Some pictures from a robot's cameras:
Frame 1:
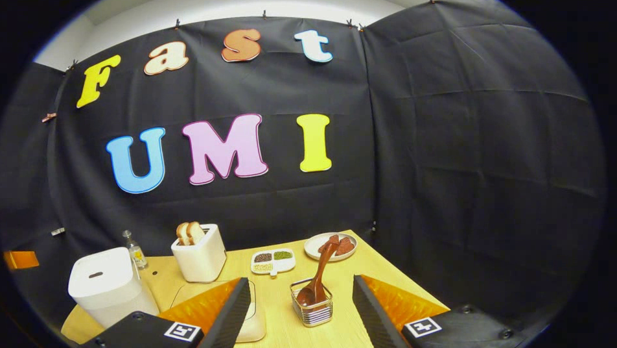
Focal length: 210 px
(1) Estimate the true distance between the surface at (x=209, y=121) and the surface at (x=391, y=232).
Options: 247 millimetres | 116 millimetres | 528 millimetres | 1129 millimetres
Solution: 1129 millimetres
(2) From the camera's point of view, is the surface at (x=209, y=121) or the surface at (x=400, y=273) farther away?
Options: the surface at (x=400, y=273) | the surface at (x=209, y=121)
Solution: the surface at (x=209, y=121)
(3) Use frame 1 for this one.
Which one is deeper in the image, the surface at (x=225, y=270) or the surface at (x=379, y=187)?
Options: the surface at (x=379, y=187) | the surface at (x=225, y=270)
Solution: the surface at (x=379, y=187)
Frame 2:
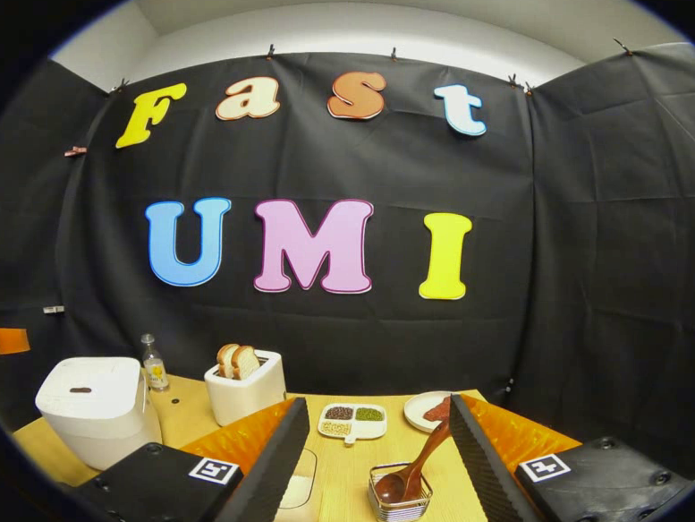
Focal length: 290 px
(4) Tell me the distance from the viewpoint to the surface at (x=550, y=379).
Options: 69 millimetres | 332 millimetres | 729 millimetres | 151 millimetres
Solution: 729 millimetres
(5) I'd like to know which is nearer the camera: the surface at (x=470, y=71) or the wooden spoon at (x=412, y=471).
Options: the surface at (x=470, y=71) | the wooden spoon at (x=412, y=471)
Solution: the wooden spoon at (x=412, y=471)
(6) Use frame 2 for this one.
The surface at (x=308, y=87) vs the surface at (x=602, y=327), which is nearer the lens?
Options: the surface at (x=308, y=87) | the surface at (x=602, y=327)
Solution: the surface at (x=602, y=327)
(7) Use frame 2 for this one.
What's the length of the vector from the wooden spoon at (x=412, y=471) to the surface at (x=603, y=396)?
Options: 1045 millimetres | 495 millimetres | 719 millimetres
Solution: 719 millimetres
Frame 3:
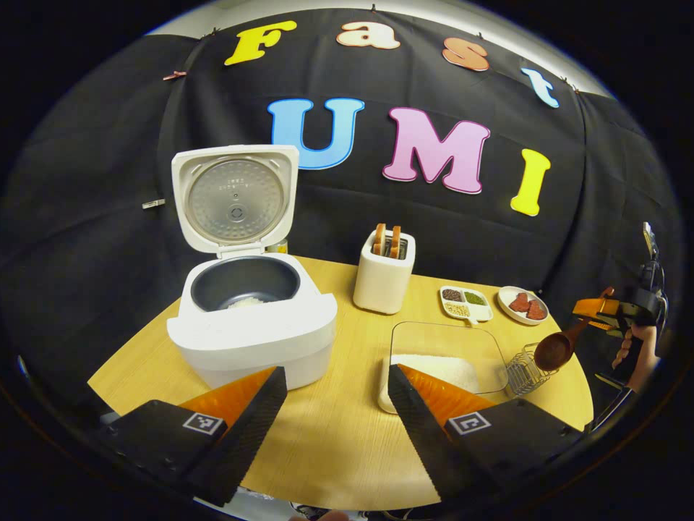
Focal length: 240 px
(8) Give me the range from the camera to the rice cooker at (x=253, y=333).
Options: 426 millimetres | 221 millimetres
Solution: 221 millimetres
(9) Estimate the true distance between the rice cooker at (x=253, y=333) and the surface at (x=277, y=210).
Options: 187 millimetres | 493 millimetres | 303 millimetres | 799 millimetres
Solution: 303 millimetres
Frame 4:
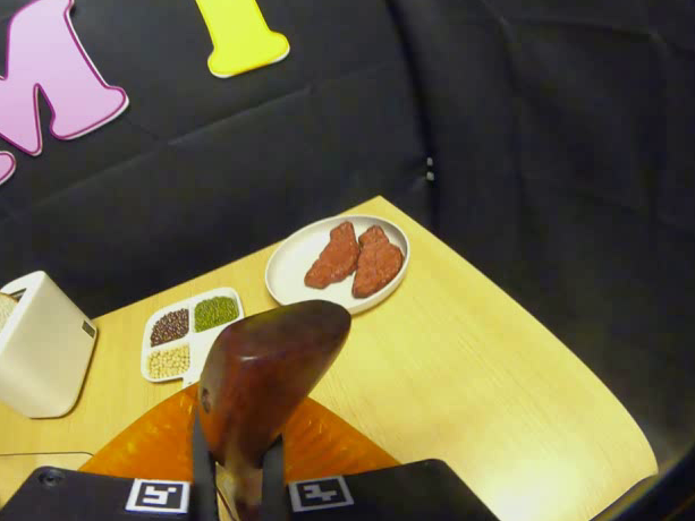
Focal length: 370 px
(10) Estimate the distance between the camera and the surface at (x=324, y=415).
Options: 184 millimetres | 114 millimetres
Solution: 114 millimetres
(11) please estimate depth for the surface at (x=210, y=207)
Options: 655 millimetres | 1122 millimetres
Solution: 655 millimetres
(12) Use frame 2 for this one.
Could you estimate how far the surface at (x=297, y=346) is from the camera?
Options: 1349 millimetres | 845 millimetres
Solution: 845 millimetres
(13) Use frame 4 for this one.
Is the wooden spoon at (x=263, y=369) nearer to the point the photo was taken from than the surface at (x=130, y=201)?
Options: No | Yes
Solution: Yes
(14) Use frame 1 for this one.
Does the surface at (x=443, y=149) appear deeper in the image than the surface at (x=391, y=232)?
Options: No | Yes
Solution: No
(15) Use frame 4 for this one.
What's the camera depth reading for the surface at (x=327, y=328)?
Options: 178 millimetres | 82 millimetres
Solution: 82 millimetres
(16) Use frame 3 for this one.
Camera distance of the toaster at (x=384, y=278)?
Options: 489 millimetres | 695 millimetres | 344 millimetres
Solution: 489 millimetres
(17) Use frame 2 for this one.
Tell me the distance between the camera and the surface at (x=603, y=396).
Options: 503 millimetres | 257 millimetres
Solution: 503 millimetres
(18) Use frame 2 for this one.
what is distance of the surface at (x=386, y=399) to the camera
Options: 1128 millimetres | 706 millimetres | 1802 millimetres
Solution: 706 millimetres
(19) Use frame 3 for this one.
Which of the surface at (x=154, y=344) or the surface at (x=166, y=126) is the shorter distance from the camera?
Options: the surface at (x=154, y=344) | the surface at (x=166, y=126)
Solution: the surface at (x=154, y=344)
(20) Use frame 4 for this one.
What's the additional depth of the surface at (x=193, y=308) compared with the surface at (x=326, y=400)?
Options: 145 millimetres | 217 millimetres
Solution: 145 millimetres
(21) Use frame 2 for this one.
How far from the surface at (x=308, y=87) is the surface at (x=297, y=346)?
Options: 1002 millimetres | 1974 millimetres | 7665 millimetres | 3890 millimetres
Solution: 1002 millimetres
